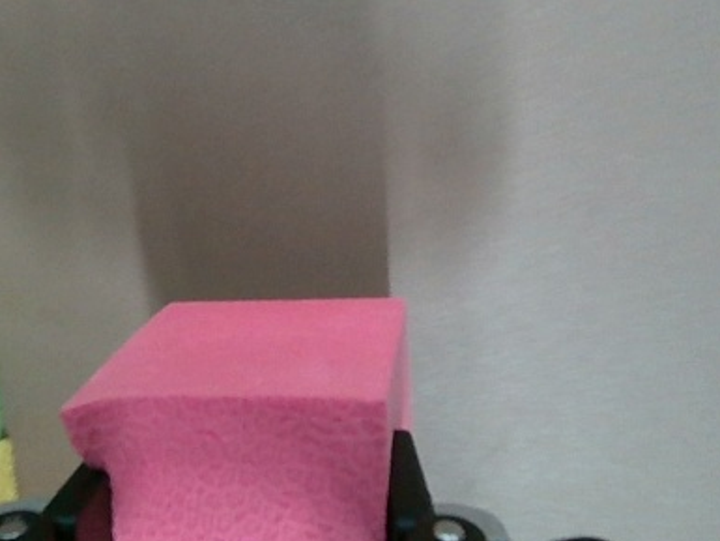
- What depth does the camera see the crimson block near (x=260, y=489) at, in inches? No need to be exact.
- Its depth is about 5 in.
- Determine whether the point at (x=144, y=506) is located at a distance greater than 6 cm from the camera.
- yes
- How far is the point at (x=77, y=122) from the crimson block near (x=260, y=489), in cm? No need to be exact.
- I'd say 13 cm.
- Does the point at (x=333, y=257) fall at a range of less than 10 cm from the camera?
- no
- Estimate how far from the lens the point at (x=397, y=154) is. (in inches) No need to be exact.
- The point at (x=397, y=154) sits about 8 in away.
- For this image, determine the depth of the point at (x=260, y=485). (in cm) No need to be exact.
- It's about 12 cm away.
